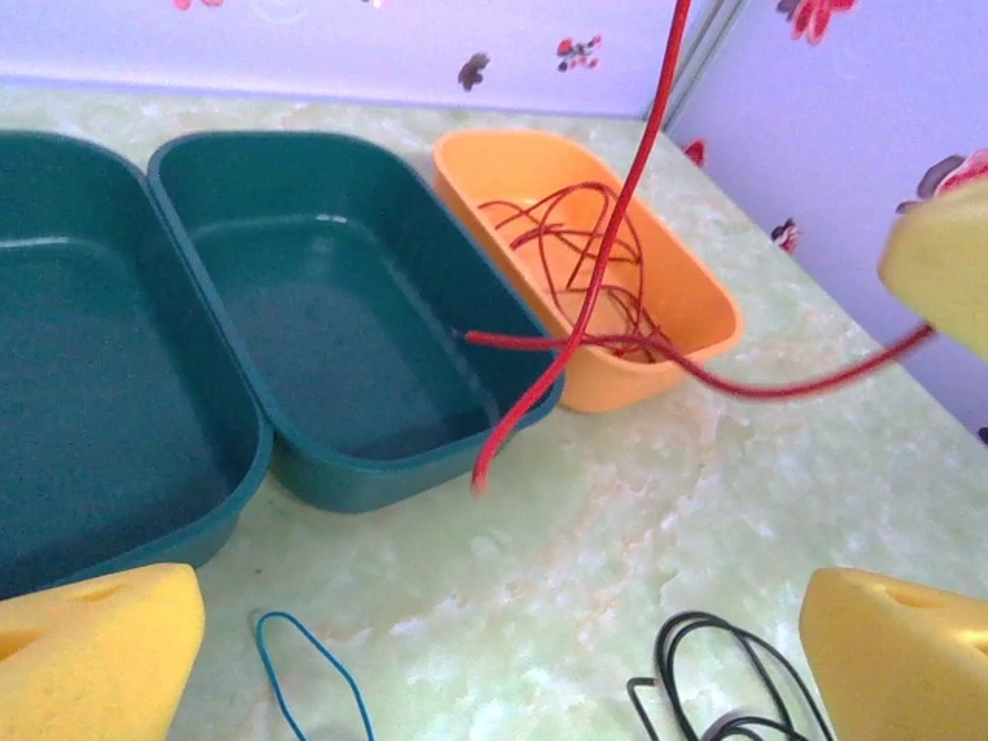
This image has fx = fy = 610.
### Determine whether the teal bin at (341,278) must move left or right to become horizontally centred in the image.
Right.

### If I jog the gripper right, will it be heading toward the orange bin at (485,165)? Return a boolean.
False

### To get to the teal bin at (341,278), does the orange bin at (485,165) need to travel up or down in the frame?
Down.

